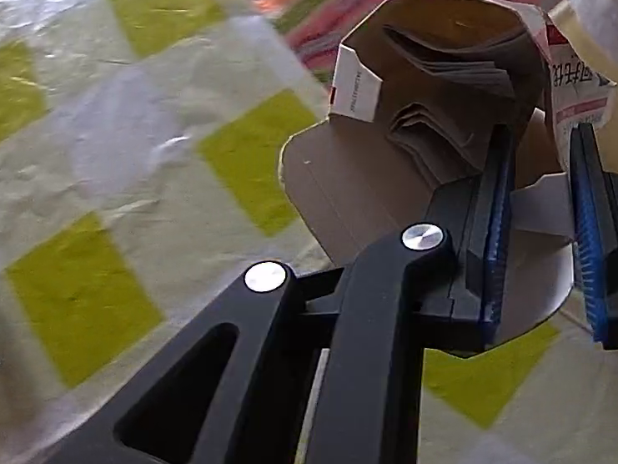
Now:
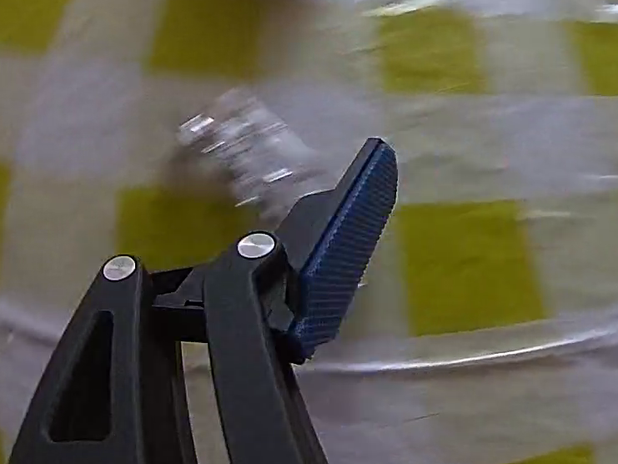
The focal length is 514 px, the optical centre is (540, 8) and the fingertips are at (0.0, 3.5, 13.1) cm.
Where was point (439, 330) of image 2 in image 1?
[83, 376]
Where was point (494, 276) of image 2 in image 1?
[104, 297]
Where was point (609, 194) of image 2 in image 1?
[180, 158]
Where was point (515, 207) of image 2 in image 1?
[97, 218]
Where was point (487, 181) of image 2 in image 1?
[63, 204]
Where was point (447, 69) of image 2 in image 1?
[11, 108]
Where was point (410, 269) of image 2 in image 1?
[38, 326]
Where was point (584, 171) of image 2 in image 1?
[151, 146]
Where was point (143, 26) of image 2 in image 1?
out of view
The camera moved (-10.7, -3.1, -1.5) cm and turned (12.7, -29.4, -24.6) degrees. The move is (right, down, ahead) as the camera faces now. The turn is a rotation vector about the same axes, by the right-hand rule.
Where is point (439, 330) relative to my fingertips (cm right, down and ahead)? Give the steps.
In image 1: (83, 376)
Lens distortion: too large to triangulate
Estimated depth ≈ 15.7 cm
Right of the camera ≈ -3.7 cm
Down from the camera ≈ 11.7 cm
From the fingertips = (right, down, depth) - fingertips = (-3.7, 11.7, 15.7) - (0.0, 3.5, 13.1) = (-3.7, 8.2, 2.6) cm
Between the fingers? no
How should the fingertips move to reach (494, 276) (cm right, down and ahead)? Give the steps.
In image 1: (104, 297)
Lens distortion: too large to triangulate
Estimated depth ≈ 18.1 cm
Right of the camera ≈ -1.8 cm
Down from the camera ≈ 10.5 cm
From the fingertips = (right, down, depth) - fingertips = (-1.8, 10.5, 18.1) - (0.0, 3.5, 13.1) = (-1.8, 7.0, 5.0) cm
Between the fingers? no
